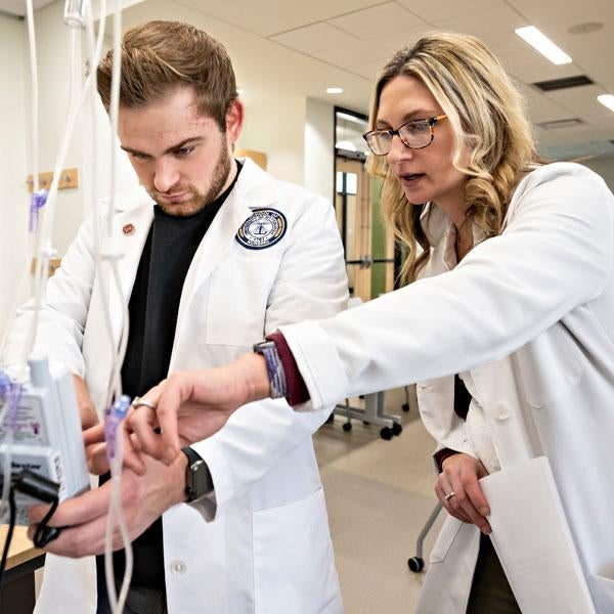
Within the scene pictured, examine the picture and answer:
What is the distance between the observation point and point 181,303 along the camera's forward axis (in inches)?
41.3

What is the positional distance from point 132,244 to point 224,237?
0.22 metres

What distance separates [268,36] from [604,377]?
3.67m

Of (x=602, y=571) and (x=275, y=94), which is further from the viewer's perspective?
(x=275, y=94)

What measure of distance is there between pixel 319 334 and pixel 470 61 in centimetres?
75

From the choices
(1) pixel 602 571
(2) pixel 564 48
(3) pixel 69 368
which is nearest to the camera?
(3) pixel 69 368

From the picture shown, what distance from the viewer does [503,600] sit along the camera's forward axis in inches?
42.5

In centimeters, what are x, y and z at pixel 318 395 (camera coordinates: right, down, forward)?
(1, 9, 59)

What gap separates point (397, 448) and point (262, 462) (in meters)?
3.29

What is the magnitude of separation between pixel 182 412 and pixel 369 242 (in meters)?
6.09

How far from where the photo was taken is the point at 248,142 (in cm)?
591

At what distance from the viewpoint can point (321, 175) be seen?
5707mm

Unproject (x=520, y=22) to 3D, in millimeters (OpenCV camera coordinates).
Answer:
(1409, -1882, 3654)

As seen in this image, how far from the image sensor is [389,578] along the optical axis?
2449 mm

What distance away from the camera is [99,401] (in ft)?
3.41

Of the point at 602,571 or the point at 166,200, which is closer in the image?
the point at 602,571

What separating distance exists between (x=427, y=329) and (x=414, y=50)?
77 cm

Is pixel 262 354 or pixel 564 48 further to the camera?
pixel 564 48

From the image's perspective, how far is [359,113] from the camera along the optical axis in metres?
6.20

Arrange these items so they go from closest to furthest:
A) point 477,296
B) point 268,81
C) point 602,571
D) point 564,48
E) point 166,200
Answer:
point 477,296 < point 602,571 < point 166,200 < point 564,48 < point 268,81

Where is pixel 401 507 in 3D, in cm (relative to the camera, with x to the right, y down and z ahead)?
(53, 111, 308)

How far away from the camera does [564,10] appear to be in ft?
11.5

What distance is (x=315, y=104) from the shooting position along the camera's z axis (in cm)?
562
